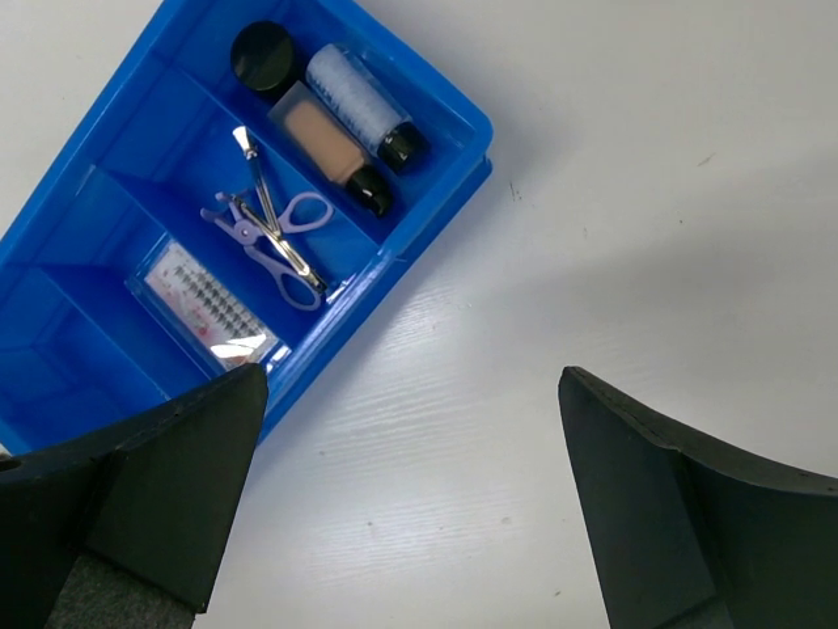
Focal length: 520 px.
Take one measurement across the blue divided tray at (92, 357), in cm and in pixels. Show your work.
Actual size ~ 20.5 cm
Opposite edges: (74, 133), (333, 355)
Size in the image = sqrt((333 - 74)**2 + (355 - 133)**2) = 341 px
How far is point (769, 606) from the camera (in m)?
0.062
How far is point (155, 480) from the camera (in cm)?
9.2
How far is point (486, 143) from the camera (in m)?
0.264
